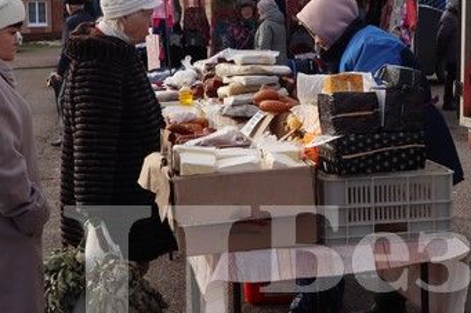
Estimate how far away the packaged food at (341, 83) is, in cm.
366.8
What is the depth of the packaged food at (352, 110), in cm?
344.9
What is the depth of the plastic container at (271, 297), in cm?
551.6
